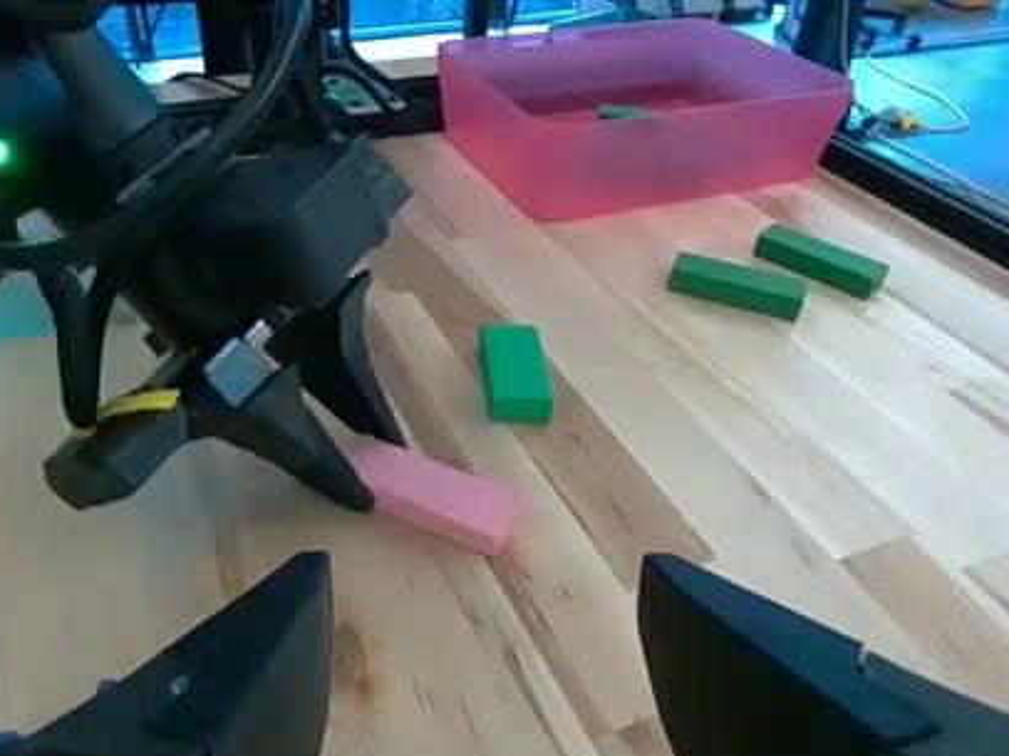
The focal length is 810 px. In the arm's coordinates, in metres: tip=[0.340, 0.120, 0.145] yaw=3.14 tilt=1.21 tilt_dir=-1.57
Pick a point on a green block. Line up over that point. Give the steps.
Green block: at (846, 271)
Going straight down, the gripper lands: below the picture
Offset right in the picture ≈ 0.231 m
Offset up in the picture ≈ 0.351 m
Picture right, in the arm's axes = (cos(yaw), sin(yaw)) = (cos(3.14), sin(3.14)) = (-1.000, 0.002)
Picture up, in the arm's axes = (-sin(yaw), cos(yaw)) = (-0.002, -1.000)
Move = offset right * picture right + offset up * picture up = 0.231 * (-1.000, 0.002) + 0.351 * (-0.002, -1.000) = (-0.232, -0.351) m
Target = tip + move = (0.340, 0.120) + (-0.232, -0.351) = (0.108, -0.231) m
Length of the move = sqrt((-0.232)^2 + (-0.351)^2) = 0.421 m
Already lined up (within 0.02 m)? 0.421 >= 0.02, so no
